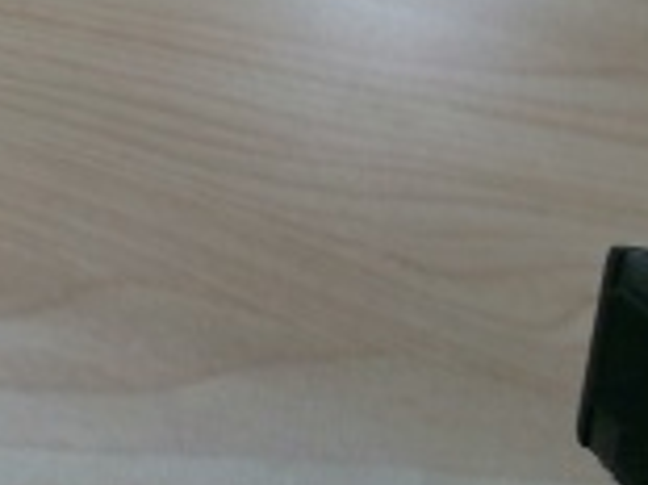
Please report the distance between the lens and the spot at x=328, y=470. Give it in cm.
Approx. 16.8 cm.
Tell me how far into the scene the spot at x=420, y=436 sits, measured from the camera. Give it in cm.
Approx. 17.6 cm.
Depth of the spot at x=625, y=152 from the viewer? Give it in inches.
Approx. 8.9 in.
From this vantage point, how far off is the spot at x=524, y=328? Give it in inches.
Approx. 7.6 in.
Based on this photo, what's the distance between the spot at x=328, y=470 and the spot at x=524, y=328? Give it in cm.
Approx. 5.2 cm.
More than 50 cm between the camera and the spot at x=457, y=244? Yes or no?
No.
